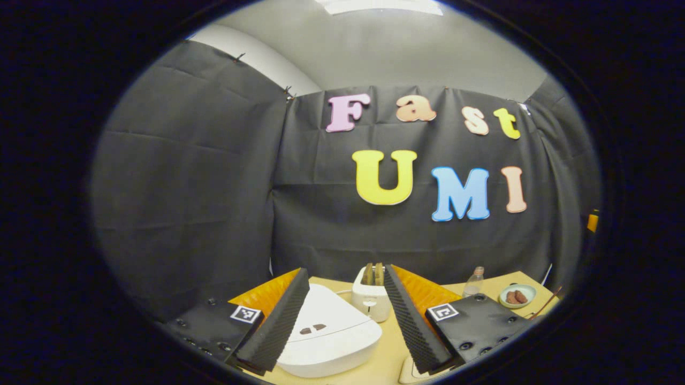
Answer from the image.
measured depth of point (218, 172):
56.7 cm
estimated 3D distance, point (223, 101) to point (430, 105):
104.1 cm
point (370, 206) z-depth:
73.0 cm
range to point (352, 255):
71.6 cm
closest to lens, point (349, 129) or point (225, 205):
point (225, 205)
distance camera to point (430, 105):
71.4 cm
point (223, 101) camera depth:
52.8 cm
